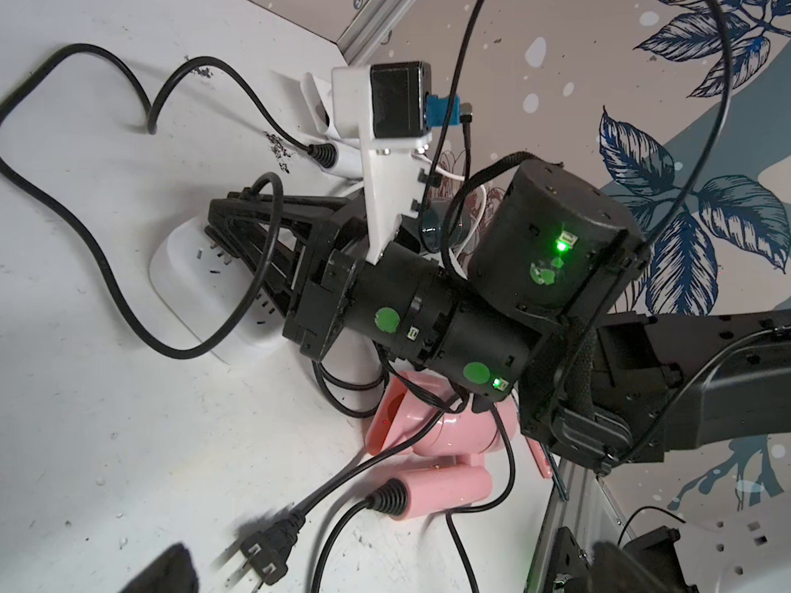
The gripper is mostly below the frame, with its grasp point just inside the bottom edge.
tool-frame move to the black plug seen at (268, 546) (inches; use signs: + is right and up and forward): -3, -5, 4
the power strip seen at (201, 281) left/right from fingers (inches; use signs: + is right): -5
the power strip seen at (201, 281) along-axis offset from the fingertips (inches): 7
